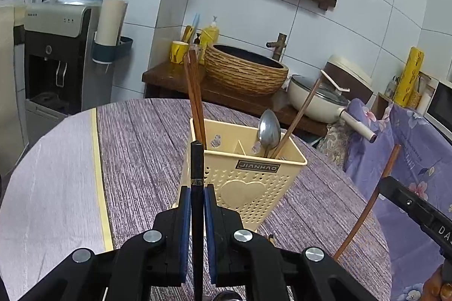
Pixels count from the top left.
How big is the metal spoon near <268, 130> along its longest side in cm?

Roughly 5.9 cm

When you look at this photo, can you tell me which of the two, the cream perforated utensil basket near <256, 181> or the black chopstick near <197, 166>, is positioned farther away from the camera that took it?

The cream perforated utensil basket

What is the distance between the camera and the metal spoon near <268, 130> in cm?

Roughly 29.9 cm

